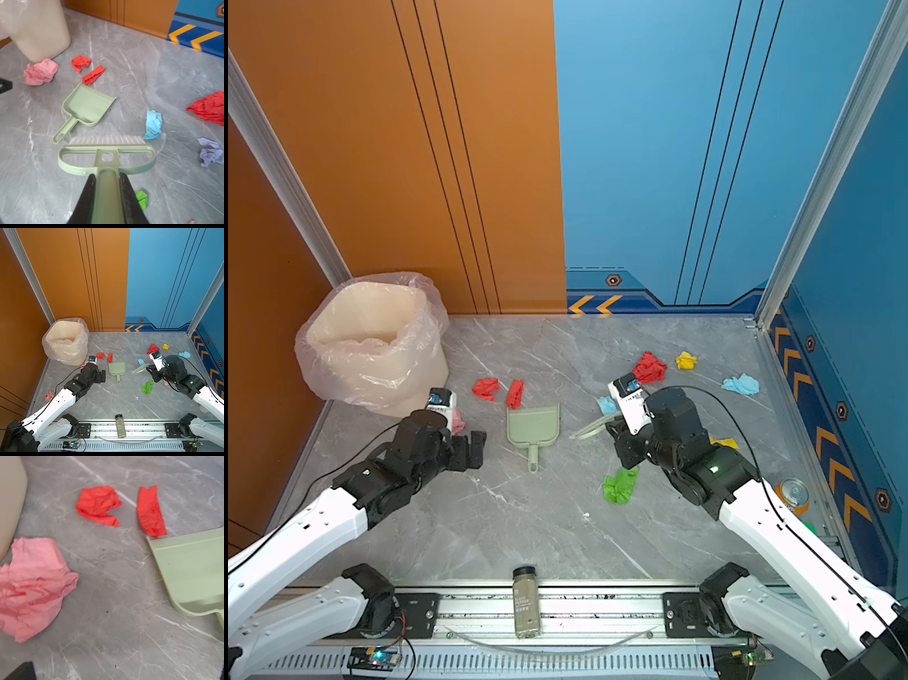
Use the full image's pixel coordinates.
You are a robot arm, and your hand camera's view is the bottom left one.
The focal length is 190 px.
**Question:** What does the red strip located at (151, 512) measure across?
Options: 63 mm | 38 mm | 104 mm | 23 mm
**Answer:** 38 mm

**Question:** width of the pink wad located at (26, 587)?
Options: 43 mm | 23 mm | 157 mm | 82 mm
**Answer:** 82 mm

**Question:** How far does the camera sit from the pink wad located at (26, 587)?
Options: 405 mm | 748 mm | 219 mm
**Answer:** 219 mm

